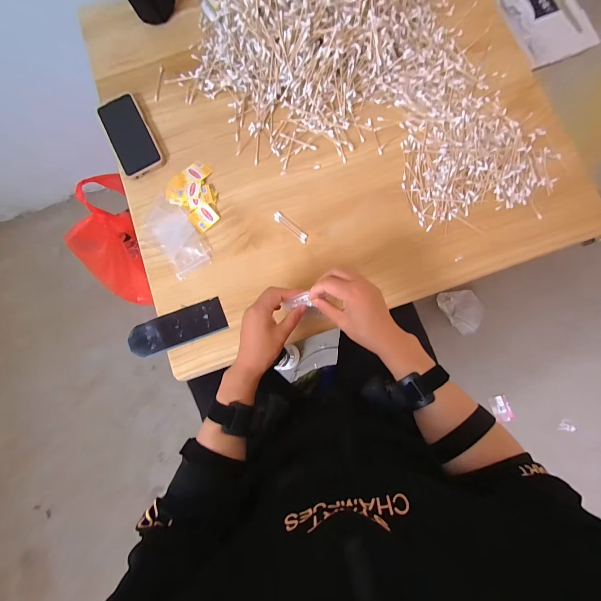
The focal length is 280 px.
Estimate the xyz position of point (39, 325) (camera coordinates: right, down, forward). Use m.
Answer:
(-1.211, 0.116, 1.318)

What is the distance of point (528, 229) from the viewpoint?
19.23 inches

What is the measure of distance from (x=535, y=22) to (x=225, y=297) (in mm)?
856

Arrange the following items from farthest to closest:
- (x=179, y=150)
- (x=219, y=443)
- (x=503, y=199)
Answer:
(x=179, y=150), (x=503, y=199), (x=219, y=443)

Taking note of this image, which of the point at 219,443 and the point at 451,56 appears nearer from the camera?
the point at 219,443

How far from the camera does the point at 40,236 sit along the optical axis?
1197 mm

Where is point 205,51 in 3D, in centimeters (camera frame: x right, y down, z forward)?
(-18.4, -48.2, 54.9)

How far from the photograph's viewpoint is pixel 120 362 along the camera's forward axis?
98.8 centimetres

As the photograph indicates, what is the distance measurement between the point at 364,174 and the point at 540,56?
1.576 feet

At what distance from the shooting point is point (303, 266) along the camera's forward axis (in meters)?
0.49

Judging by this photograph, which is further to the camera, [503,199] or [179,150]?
[179,150]

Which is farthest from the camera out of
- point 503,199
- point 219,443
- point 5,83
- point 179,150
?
point 5,83

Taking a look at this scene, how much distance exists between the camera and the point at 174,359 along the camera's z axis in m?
0.48

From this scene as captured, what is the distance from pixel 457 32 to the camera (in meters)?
0.54

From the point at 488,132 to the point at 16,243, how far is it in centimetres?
170.9

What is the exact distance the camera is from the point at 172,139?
21.53 inches

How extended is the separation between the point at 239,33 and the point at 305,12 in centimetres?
11.6

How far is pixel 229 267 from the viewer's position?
1.634 feet

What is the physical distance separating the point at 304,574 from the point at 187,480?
200mm

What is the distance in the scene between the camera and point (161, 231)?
0.51 m

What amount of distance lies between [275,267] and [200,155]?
0.26m

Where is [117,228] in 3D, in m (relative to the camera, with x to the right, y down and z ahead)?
(-0.473, -0.186, 0.734)

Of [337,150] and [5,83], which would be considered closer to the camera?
[337,150]
